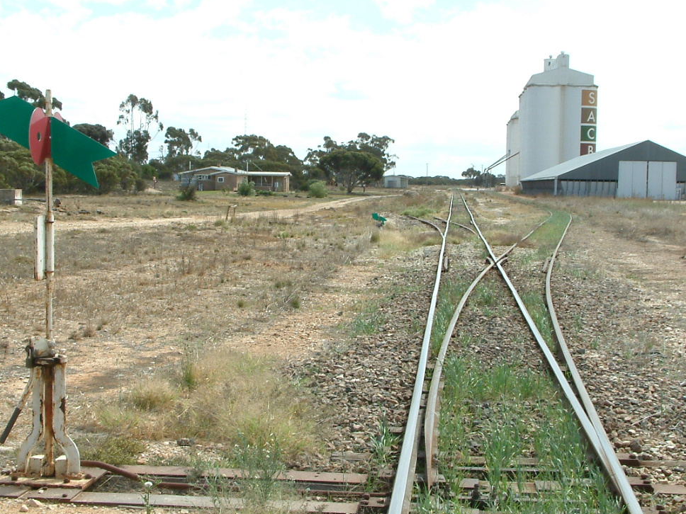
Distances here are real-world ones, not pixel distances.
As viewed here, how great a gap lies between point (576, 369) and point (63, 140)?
17.4 ft

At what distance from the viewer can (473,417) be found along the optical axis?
6071mm

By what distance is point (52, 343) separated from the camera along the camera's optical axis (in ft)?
16.3

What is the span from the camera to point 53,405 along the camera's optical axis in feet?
16.2

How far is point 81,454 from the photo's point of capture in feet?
17.7

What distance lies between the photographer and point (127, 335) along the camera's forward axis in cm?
1012

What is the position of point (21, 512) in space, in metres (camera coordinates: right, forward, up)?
(-1.93, 4.44, -1.54)

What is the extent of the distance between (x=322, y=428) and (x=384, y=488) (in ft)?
4.26

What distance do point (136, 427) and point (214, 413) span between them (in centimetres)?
64

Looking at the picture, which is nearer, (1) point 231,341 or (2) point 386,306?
(1) point 231,341

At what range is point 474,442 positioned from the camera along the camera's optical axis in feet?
18.1

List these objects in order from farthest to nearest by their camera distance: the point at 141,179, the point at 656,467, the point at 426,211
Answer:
1. the point at 141,179
2. the point at 426,211
3. the point at 656,467

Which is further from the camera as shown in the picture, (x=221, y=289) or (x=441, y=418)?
(x=221, y=289)

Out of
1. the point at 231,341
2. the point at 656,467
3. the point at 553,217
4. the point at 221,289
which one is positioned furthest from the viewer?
the point at 553,217

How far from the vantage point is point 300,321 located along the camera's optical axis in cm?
1105

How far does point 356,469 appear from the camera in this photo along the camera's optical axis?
507 centimetres

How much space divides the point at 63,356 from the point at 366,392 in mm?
2874

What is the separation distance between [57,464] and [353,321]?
6198 millimetres

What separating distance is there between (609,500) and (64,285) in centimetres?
1226

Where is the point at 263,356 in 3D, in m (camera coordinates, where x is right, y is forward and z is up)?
(-0.91, 8.43, -1.16)

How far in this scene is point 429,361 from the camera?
794 cm

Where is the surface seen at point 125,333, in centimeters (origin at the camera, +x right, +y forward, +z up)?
(-304, 1024, -108)

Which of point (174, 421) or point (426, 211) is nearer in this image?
point (174, 421)
